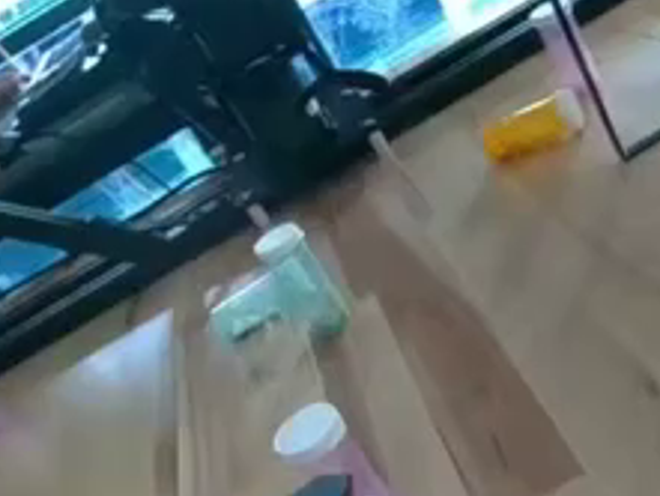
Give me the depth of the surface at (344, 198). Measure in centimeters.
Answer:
70 centimeters from the camera.
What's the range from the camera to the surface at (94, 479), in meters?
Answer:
It's about 0.54 meters away.
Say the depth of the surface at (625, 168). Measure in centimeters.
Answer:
It's about 51 centimeters away.
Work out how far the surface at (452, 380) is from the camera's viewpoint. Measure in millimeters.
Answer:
About 436 millimeters.
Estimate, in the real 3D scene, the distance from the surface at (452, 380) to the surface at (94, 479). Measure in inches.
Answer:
roughly 9 inches
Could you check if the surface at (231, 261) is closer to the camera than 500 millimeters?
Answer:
Nope
